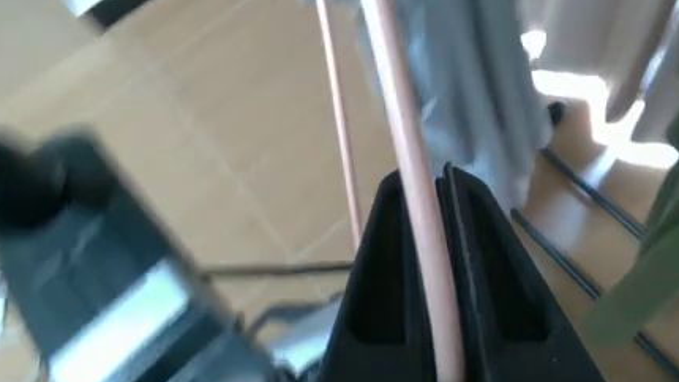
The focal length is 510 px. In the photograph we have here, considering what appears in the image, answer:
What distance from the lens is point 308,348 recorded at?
0.805 m

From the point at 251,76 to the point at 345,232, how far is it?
1.824 feet

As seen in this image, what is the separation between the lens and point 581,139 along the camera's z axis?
3.454 ft

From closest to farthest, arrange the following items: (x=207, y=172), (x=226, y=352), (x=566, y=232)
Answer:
1. (x=226, y=352)
2. (x=566, y=232)
3. (x=207, y=172)

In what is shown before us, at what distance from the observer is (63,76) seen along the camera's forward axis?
1.735m

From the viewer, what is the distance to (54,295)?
19.62 inches

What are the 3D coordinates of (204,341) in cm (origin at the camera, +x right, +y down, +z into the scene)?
(-11.4, 12.9, 44.7)

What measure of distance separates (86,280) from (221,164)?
929 millimetres

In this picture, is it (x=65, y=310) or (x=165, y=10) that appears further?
(x=165, y=10)

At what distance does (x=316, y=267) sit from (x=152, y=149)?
630 mm

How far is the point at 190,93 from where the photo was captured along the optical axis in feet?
5.035

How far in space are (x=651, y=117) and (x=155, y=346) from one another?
0.977m

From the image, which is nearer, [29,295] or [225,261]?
[29,295]

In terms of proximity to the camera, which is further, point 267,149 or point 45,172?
point 267,149

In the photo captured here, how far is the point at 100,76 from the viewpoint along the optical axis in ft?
5.517

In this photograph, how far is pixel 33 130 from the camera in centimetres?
169.2

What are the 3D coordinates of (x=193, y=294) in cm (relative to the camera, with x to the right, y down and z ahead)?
(-12.5, 8.9, 45.4)

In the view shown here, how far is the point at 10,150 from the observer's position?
19.01 inches

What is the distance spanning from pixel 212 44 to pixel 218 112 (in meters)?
0.240

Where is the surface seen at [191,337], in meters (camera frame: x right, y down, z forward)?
(-0.124, 0.124, 0.446)

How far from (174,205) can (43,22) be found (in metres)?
0.954

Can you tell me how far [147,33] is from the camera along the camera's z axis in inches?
66.10

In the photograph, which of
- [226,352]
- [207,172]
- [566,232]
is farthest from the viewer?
[207,172]
